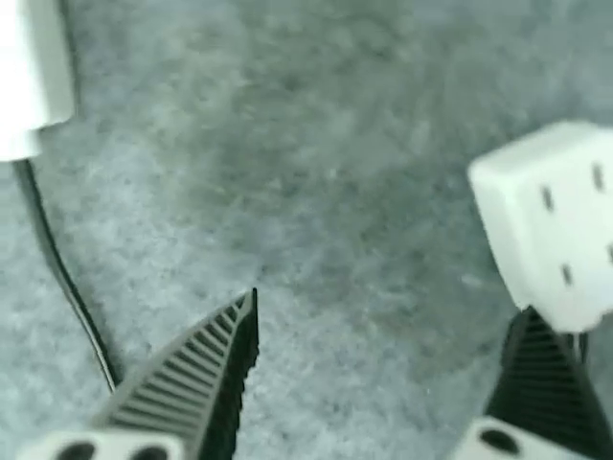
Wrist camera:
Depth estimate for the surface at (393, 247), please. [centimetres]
13.8 cm
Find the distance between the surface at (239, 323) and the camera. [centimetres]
10.5 cm
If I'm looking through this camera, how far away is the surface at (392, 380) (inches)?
6.1 in
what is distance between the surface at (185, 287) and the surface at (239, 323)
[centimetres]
4.6 cm
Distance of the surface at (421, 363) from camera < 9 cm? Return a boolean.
false
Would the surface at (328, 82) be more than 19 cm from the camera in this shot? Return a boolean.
false
